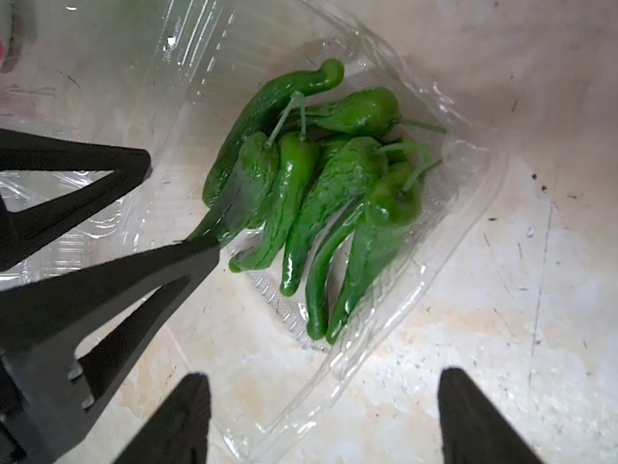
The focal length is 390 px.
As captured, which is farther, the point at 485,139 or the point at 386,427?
the point at 386,427

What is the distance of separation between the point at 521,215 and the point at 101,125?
0.311m

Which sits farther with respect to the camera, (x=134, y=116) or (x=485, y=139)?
(x=134, y=116)

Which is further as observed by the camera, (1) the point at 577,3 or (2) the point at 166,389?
(2) the point at 166,389

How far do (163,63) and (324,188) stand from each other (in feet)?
0.581

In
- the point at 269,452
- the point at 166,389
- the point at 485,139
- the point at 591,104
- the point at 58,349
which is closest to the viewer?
the point at 58,349

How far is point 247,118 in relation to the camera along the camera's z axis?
0.188m

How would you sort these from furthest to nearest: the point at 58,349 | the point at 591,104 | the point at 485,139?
the point at 485,139, the point at 591,104, the point at 58,349

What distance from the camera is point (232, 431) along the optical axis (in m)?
0.277

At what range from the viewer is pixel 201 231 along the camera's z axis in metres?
0.186

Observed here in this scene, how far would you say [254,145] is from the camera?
6.66 inches

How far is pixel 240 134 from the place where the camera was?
190mm

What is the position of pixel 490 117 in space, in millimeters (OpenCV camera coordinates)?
(76, -45, 160)

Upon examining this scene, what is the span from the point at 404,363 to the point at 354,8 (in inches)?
6.48

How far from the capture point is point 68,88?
341mm

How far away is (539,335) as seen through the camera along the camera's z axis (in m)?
0.164

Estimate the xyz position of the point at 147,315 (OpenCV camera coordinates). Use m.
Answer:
(-0.064, 0.030, 0.164)

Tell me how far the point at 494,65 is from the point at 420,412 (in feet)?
0.498

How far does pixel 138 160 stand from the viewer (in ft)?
0.647

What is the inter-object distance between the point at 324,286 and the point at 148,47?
21.0cm

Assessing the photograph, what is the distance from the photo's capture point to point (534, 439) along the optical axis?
0.565 ft

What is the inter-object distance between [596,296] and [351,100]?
0.119 m

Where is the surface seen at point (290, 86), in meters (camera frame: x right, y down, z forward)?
(-0.009, -0.063, 0.176)
